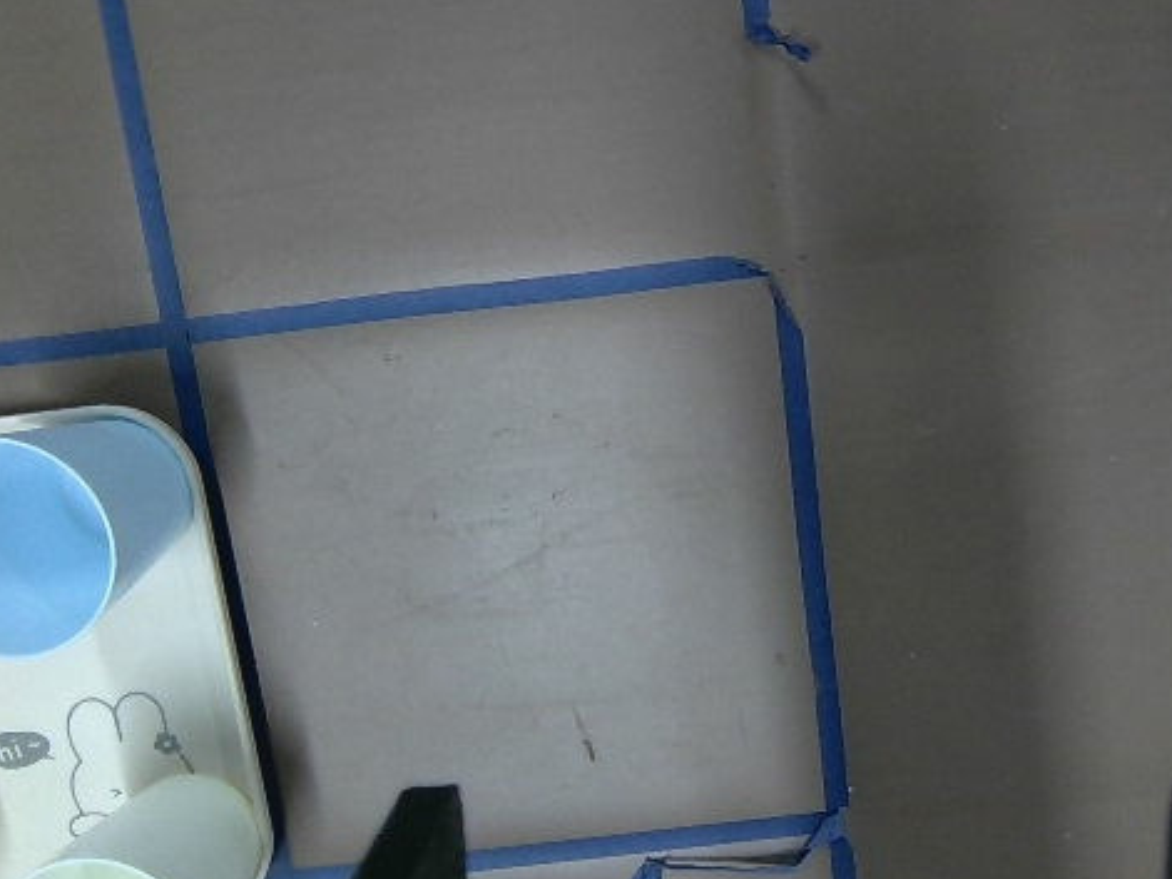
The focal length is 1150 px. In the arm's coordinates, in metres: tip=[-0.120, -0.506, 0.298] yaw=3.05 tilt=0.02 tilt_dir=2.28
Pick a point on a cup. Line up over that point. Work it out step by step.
Cup: pixel (53, 514)
Going straight down, the gripper lands at: (761, 438)
Offset right in the picture ≈ -0.279 m
Offset up in the picture ≈ -0.023 m
Picture right, in the arm's axes = (cos(yaw), sin(yaw)) = (cos(3.05), sin(3.05)) = (-0.996, 0.091)
Picture up, in the arm's axes = (-sin(yaw), cos(yaw)) = (-0.091, -0.996)
Move = offset right * picture right + offset up * picture up = -0.279 * (-0.996, 0.091) + (-0.023) * (-0.091, -0.996) = (0.280, -0.002) m
Goal = tip + move = (-0.120, -0.506) + (0.280, -0.002) = (0.160, -0.508) m
Distance to move = sqrt(0.280^2 + (-0.002)^2) = 0.280 m
Lined up already (within 0.02 m)? 0.280 >= 0.02, so no
